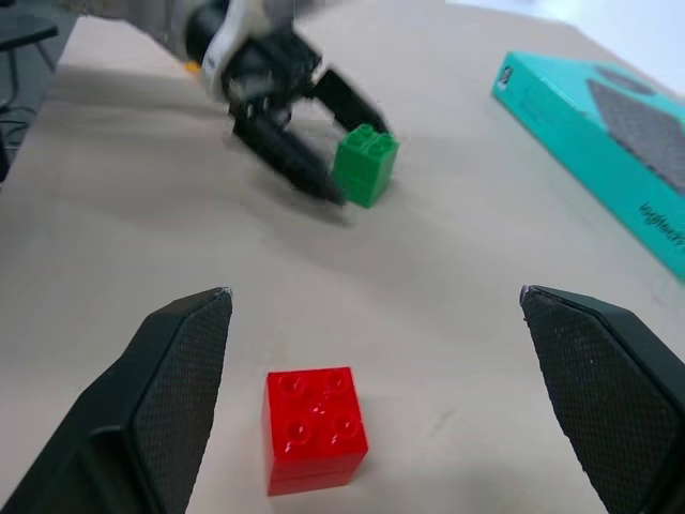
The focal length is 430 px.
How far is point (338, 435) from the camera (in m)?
0.134
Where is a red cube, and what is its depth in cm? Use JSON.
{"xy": [313, 425], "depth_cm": 13.4}
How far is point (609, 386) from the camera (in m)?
0.071
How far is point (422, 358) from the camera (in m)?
0.202
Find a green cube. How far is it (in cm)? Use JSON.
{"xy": [365, 160], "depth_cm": 25.6}
